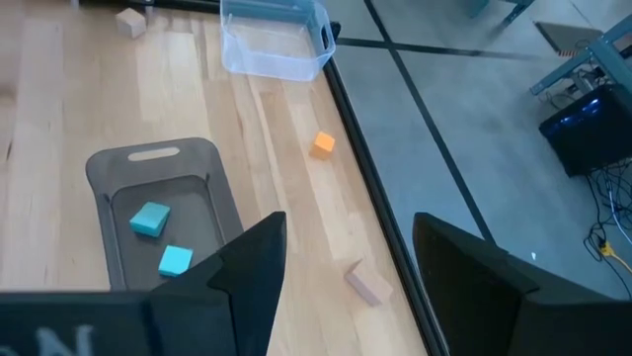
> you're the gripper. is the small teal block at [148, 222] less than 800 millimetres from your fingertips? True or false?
True.
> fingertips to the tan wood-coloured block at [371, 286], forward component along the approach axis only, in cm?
27.2 centimetres.
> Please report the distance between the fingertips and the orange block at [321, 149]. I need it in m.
0.428 metres.
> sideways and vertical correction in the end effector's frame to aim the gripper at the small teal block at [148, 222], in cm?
20.9 centimetres to the left / 12.7 centimetres down.
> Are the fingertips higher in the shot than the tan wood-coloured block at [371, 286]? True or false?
True.
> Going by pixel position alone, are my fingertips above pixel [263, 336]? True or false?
True.
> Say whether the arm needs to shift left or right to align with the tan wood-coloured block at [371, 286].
Right.
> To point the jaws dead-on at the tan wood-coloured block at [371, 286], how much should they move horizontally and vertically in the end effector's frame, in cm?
6.8 centimetres to the right / 24.8 centimetres down.
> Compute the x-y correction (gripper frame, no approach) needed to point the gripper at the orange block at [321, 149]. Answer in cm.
0.2 centimetres to the left / 9.1 centimetres down.
